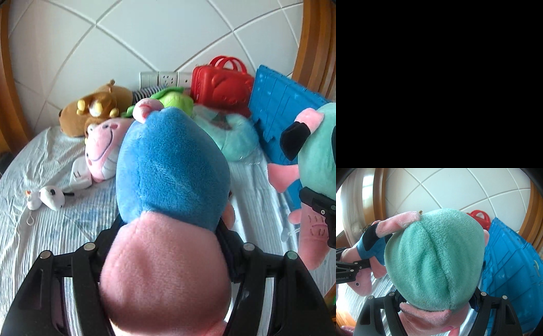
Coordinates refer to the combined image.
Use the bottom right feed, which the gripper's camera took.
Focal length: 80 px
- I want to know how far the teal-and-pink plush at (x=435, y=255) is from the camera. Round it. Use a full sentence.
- From where the picture was taken, the teal-and-pink plush at (x=435, y=255) is about 0.05 m away.
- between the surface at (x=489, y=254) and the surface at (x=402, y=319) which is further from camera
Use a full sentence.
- From the camera's viewpoint, the farther of the surface at (x=489, y=254) and the surface at (x=402, y=319) is the surface at (x=489, y=254).
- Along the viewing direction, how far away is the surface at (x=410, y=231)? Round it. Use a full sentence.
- The surface at (x=410, y=231) has a depth from the camera of 0.06 m.
